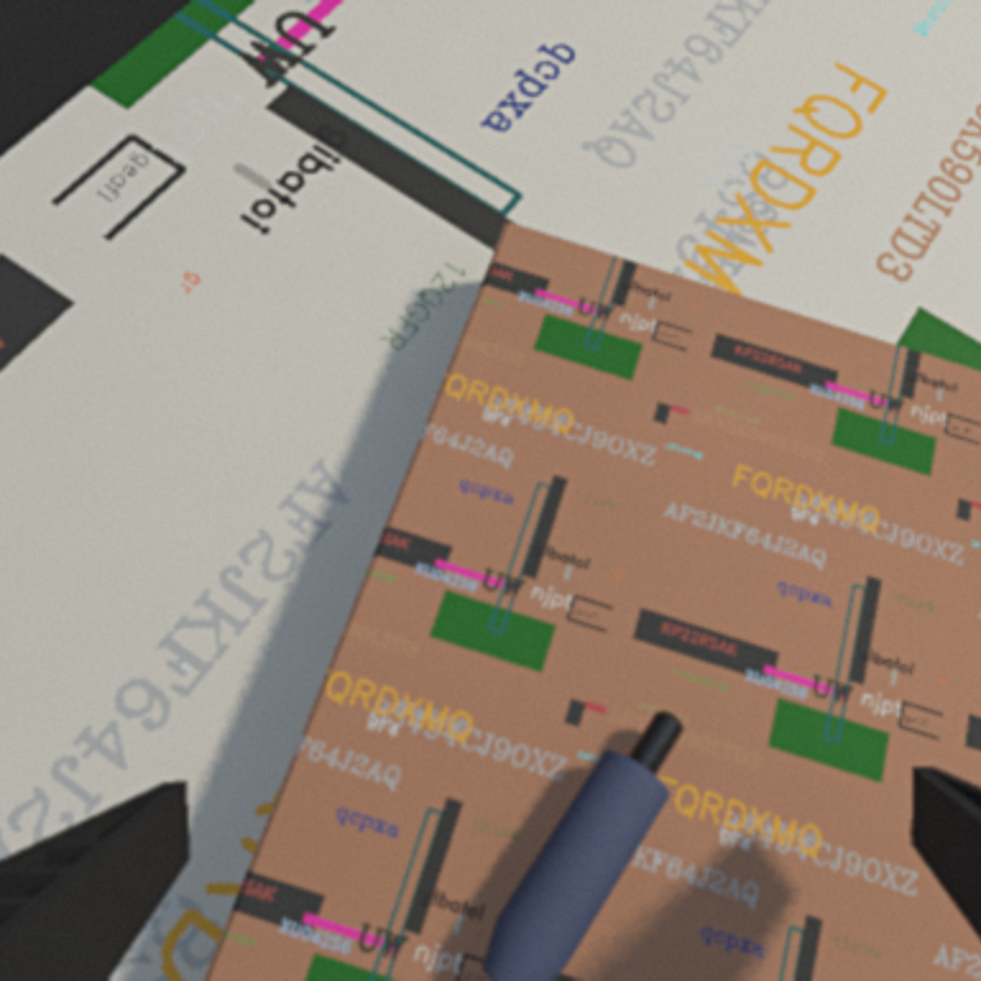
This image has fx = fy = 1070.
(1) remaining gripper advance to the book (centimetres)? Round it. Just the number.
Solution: 3
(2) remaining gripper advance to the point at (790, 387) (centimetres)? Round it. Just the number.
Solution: 6
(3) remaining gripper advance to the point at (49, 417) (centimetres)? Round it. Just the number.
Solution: 6
